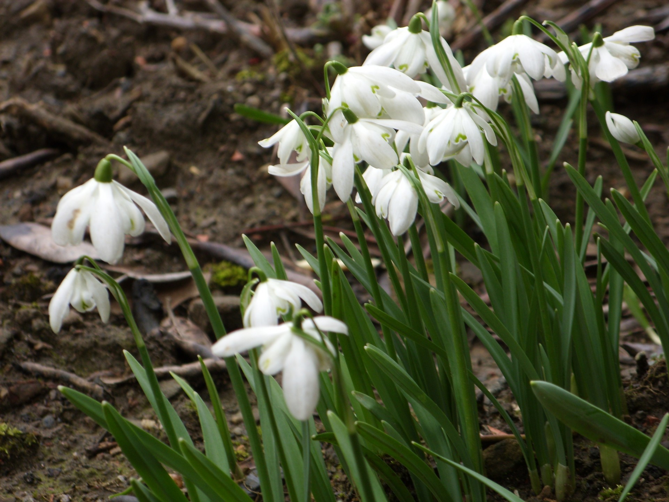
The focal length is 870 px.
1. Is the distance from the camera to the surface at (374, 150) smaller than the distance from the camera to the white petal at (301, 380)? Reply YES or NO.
NO
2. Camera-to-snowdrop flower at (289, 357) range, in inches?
9.9
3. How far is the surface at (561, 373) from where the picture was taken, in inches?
14.1
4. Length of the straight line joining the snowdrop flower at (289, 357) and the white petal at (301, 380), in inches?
0.3
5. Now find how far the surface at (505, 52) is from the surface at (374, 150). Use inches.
3.7
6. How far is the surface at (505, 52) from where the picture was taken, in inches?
13.8
